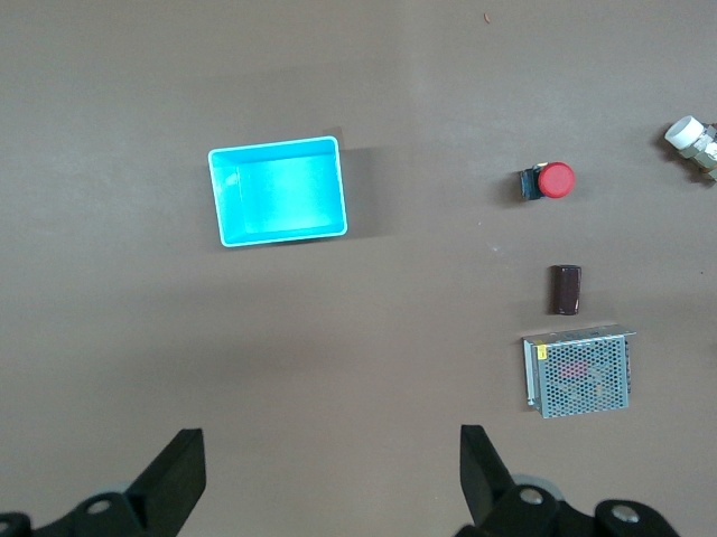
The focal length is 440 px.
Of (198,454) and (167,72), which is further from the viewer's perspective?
(167,72)

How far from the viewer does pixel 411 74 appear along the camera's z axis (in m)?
0.525

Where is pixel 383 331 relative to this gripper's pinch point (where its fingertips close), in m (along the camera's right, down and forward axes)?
(0.039, 0.015, 0.411)

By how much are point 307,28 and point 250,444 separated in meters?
0.550

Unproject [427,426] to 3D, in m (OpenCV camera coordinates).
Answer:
(0.090, 0.211, 0.595)

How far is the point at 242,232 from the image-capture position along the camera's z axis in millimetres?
545

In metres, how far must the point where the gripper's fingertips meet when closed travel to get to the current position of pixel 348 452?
0.478

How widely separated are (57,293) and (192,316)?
183mm

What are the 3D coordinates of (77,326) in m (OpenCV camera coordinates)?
(-0.385, 0.072, 0.583)

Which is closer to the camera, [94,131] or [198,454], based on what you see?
[198,454]

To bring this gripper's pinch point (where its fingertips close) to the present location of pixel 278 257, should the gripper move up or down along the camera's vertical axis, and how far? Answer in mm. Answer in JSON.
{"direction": "up", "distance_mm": 82}

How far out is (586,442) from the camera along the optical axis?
59.5 cm

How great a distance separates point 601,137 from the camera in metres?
0.532

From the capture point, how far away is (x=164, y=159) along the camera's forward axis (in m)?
0.546

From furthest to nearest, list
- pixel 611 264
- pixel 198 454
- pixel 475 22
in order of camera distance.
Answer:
1. pixel 611 264
2. pixel 475 22
3. pixel 198 454

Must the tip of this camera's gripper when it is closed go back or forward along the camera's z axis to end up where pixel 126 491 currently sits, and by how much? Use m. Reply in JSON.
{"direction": "back", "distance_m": 0.051}

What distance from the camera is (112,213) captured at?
21.97 inches

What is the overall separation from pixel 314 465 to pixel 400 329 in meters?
0.232

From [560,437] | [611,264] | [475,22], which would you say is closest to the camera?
[475,22]

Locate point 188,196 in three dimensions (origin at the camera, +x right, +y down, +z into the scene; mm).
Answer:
(-221, -99, 553)

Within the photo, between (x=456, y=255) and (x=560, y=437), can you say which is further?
(x=560, y=437)

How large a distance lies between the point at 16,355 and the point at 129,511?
0.647 metres

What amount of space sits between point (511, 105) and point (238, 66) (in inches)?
13.29

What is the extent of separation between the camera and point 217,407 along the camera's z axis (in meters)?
0.597

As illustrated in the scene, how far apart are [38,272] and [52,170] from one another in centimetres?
13.6

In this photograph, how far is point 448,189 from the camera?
21.47 inches

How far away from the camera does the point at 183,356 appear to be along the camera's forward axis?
1.924ft
